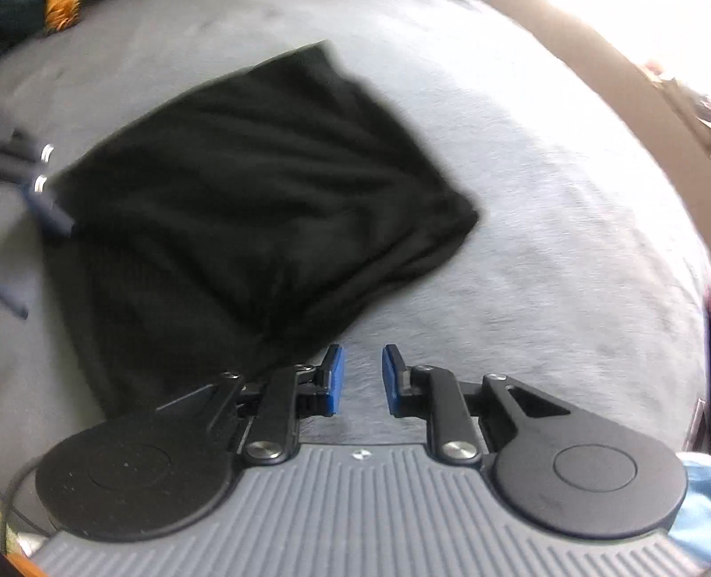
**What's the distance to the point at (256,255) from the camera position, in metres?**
Looks like 0.151 metres.

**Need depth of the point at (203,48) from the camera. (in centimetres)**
It's roughly 25.3 centimetres from the lens.

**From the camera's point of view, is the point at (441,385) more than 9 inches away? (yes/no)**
no

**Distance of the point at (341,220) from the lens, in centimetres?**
About 16.9 centimetres.

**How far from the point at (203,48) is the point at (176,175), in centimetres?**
Straight line: 21.7 centimetres.

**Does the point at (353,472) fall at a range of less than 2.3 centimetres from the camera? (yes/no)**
no

